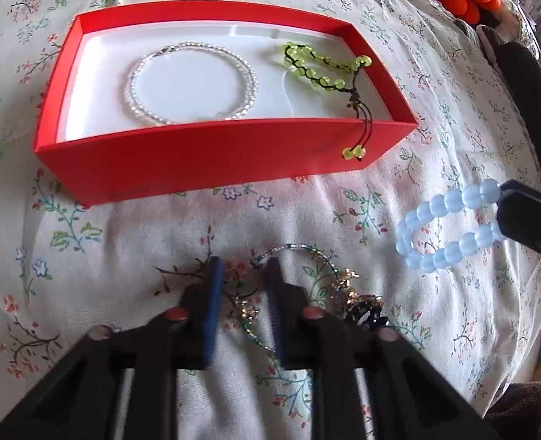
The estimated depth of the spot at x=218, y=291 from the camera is 3.7 in.
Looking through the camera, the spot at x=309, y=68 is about 5.0 in away.
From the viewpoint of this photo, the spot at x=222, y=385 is 4.2 in away.
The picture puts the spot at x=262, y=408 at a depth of 4.2 in.
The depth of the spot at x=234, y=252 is 4.9 in.
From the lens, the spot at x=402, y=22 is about 10.4 in away.
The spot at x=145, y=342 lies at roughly 2.4 in from the camera.
